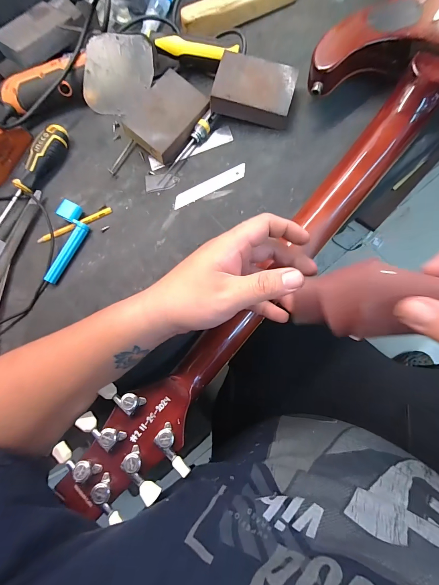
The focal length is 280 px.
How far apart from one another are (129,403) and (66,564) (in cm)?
11.6

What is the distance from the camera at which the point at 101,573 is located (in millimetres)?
175

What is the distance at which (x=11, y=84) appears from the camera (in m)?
0.401

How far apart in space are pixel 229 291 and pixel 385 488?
256mm

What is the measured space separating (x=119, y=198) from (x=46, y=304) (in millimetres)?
173

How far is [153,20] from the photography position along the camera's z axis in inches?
17.01

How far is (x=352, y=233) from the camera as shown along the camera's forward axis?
1068 mm

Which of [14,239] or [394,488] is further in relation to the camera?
[14,239]

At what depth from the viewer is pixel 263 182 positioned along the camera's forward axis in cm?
36.2

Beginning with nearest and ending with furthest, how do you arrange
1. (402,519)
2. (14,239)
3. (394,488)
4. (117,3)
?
(402,519)
(394,488)
(14,239)
(117,3)

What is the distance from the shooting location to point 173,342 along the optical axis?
32.5cm

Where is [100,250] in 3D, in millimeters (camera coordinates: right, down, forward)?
(-159, -56, 372)

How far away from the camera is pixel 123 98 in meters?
0.405

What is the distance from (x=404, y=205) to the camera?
3.507ft

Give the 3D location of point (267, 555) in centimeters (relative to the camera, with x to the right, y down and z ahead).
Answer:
(3.4, 18.6, 19.7)

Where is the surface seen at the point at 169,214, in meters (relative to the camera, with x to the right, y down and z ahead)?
(-0.066, -0.104, 0.370)

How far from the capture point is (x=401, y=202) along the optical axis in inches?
41.83

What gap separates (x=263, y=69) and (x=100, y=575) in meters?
0.513

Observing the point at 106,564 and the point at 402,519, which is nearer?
the point at 106,564

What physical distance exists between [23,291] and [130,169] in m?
0.224

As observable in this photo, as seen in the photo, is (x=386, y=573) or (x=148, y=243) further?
(x=148, y=243)

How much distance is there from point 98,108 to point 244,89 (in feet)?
0.743

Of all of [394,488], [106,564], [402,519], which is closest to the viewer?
[106,564]
